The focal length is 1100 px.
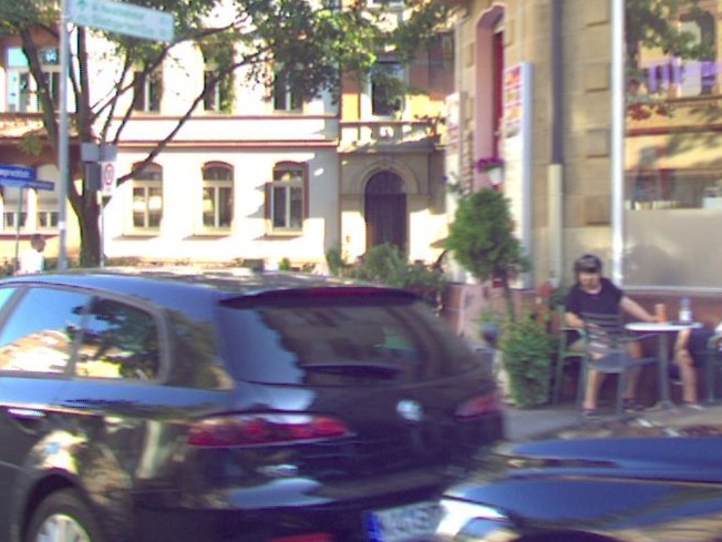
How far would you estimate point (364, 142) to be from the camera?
35972 mm

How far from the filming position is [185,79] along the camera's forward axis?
2990 centimetres

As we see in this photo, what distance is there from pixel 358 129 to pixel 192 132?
5.59 m

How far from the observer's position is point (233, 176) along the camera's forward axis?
36634 millimetres

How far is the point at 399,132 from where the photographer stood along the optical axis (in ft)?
117

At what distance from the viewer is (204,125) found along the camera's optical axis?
36.6 meters

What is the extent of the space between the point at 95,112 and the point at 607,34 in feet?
74.1

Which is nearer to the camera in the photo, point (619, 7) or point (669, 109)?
point (619, 7)

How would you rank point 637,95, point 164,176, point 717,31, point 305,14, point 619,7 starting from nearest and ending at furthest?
point 619,7 → point 637,95 → point 717,31 → point 305,14 → point 164,176

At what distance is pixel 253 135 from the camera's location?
36.5 metres

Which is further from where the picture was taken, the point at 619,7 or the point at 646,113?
the point at 646,113

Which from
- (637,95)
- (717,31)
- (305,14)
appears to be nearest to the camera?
(637,95)

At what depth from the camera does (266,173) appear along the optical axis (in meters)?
36.5

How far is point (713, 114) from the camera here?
14.6m

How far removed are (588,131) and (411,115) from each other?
26.0 m

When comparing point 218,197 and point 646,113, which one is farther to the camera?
point 218,197

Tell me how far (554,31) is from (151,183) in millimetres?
28940

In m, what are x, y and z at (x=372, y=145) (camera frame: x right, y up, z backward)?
(0.39, 3.98, -35.92)

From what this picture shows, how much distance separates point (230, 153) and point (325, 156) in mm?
3123

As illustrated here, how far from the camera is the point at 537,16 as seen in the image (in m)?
10.3

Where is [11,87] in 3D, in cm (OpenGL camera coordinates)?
(-1315, 679, -4186)

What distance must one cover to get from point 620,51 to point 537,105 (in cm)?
96

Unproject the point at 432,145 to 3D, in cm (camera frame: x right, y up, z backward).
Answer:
(235, 398, -3583)
